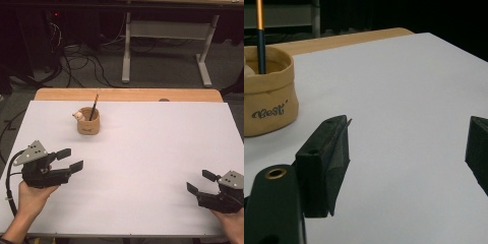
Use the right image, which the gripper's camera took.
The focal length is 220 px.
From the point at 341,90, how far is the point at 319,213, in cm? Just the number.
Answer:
30
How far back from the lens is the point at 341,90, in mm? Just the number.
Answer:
362
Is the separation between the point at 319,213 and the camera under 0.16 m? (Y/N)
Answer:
Y
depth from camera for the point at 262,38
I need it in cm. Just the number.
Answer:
26
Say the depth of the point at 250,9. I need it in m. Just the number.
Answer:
1.49
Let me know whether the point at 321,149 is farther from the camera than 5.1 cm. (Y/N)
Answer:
Y
